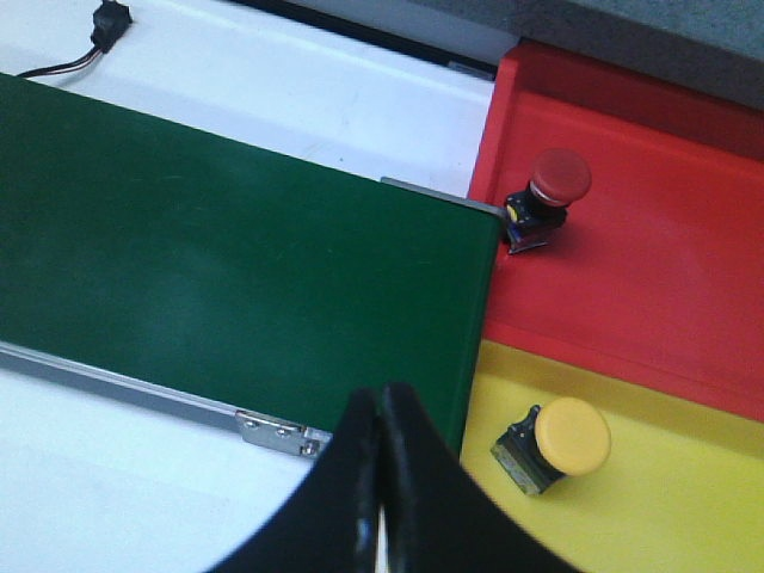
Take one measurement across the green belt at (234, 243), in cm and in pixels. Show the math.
Physical size ≈ 14.4 cm
Edge pixels: (193, 394), (261, 150)
Size in the image = √((261 - 193)² + (394 - 150)²) = 253 px
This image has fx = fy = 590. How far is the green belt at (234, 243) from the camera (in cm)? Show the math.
Depth = focal length · physical size / size in the image = 590 · 14.4 / 253 = 33.6 cm
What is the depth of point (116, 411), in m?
0.343
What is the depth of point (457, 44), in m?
0.474
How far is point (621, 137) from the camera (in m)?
0.471
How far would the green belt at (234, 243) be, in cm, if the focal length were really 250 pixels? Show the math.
Depth = focal length · physical size / size in the image = 250 · 14.4 / 253 = 14.2 cm
